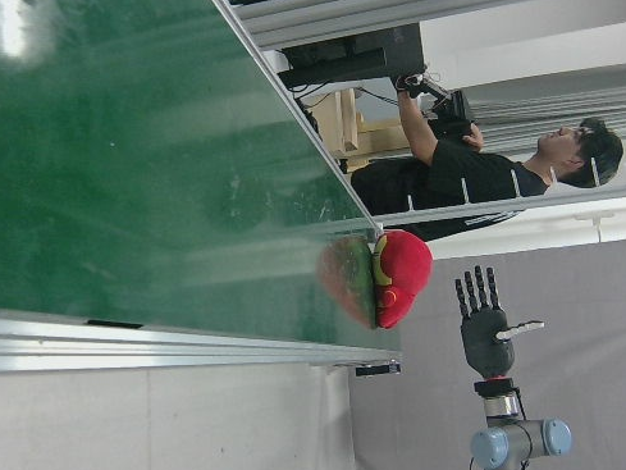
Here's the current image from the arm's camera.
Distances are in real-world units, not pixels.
- Tell me the distance between pixel (109, 1) and pixel (467, 387).
- 157.1 cm
- What's the extra depth of pixel (146, 410) beyond pixel (40, 282)?
- 44.7 cm
- Which is nearer in depth, pixel (467, 387) or pixel (86, 176)?
- pixel (86, 176)
- Give me the depth of pixel (379, 318).
- 114.5 cm
- Which one is deeper in the image, pixel (109, 1) or pixel (359, 270)?
- pixel (359, 270)
